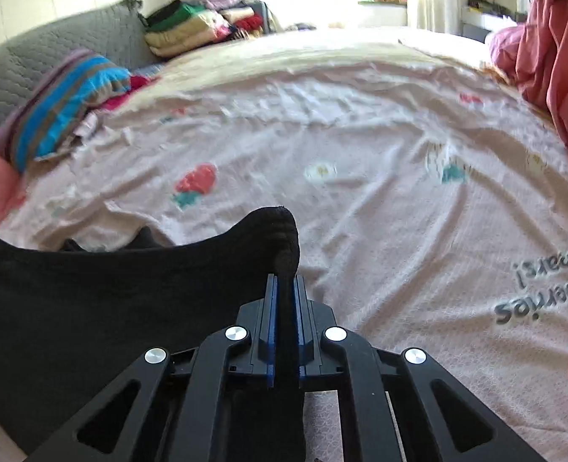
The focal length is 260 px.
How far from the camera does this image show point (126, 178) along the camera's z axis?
0.318 meters

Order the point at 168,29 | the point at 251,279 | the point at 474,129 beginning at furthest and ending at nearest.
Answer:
the point at 168,29, the point at 474,129, the point at 251,279

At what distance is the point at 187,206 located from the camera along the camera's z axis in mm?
272

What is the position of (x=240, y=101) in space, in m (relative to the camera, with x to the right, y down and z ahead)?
(-0.081, -0.238, 0.430)

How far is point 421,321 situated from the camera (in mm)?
148

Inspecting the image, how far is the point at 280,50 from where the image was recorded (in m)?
0.811

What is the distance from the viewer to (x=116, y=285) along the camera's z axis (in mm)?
186

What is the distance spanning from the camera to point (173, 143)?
0.372m

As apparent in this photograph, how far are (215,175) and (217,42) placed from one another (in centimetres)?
158.6

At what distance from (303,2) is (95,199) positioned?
2.598 m

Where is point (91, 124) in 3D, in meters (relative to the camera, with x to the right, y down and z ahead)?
(-0.534, -0.284, 0.523)

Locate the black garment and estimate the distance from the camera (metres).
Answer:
(96, 304), 0.175 metres

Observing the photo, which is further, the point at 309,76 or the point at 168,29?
the point at 168,29

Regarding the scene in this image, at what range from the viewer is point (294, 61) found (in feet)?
2.067

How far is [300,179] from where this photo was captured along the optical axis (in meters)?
0.266

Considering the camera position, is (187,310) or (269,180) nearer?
(187,310)

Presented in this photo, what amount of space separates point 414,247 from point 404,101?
0.282 meters

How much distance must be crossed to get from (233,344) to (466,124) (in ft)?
1.271

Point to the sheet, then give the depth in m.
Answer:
(371, 177), 0.248 m
